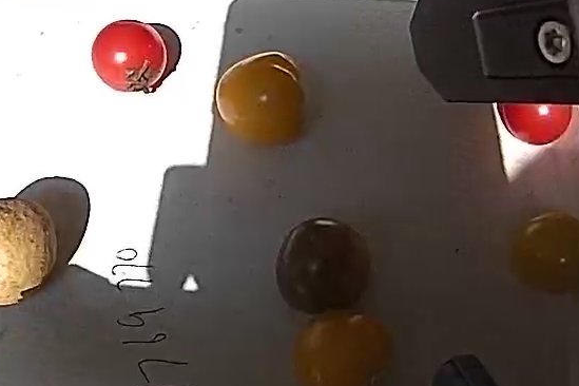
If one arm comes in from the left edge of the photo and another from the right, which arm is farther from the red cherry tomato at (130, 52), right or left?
right
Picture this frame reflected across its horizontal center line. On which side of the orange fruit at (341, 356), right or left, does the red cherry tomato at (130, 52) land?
left
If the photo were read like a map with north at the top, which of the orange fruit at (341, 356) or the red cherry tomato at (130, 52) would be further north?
the red cherry tomato
